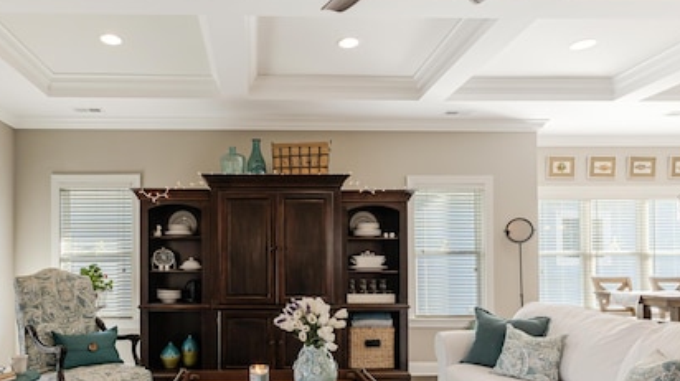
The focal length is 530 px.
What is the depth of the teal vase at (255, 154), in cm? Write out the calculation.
Edge pixels: (257, 138), (257, 174)
Actual span ~ 36.0 cm
Span in pixels = 174 - 138 = 36 px
Depth = focal length * actual span / span in pixels = 530 * 36.0 / 36 = 530.0 cm
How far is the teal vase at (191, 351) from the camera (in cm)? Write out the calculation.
Edge pixels: (189, 334), (189, 368)
Actual span ~ 33.9 cm
Span in pixels = 368 - 334 = 34 px
Depth = focal length * actual span / span in pixels = 530 * 33.9 / 34 = 528.4 cm
